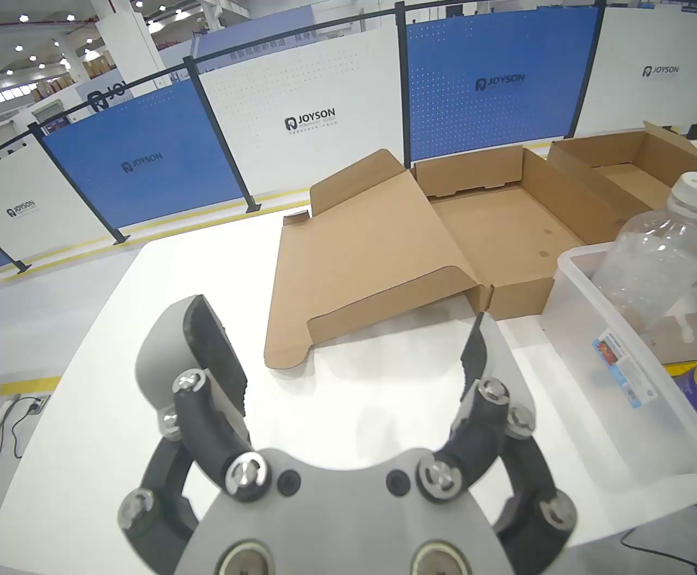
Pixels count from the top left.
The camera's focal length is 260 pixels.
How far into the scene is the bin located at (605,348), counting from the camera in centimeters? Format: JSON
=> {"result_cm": 20.2}
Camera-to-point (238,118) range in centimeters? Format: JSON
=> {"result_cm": 198.5}
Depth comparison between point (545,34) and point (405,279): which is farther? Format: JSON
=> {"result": "point (545,34)"}
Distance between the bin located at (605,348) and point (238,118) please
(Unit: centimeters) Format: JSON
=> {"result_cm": 252.6}
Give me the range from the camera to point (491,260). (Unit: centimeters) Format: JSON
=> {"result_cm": 37.7}
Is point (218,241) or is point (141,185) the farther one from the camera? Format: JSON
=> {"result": "point (141,185)"}
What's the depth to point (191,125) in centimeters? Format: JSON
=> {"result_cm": 198.1}
